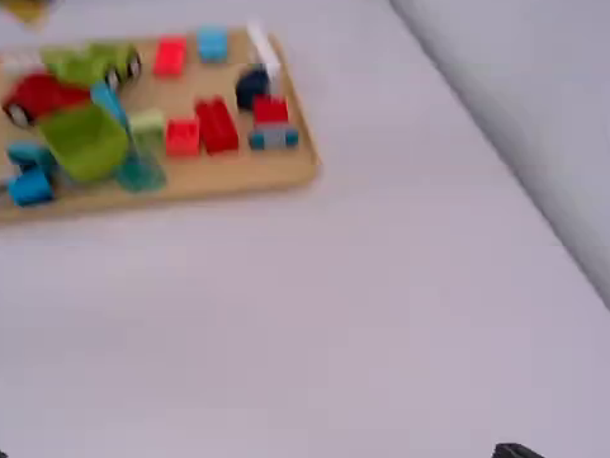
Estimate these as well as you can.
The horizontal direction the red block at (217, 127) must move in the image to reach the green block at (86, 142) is left.
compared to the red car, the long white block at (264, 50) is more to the right in this shot.
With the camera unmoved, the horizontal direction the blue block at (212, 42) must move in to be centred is right.
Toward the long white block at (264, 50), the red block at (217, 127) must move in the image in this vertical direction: up.
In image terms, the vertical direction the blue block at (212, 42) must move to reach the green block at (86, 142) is down.
